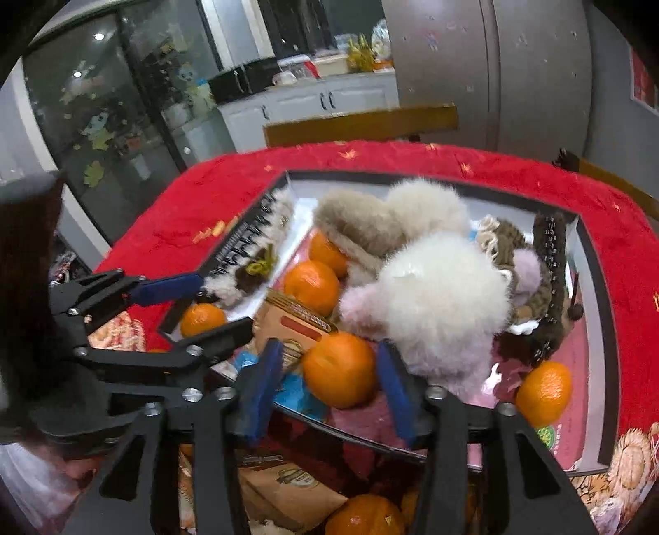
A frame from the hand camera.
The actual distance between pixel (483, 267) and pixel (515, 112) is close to 1.116 metres.
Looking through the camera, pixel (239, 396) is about 0.076 metres away.
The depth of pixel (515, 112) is 0.641 metres.
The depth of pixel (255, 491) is 0.077 metres.
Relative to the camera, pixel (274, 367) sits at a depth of 0.102 metres.
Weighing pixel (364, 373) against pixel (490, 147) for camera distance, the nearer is pixel (364, 373).
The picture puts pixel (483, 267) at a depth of 0.084 metres.
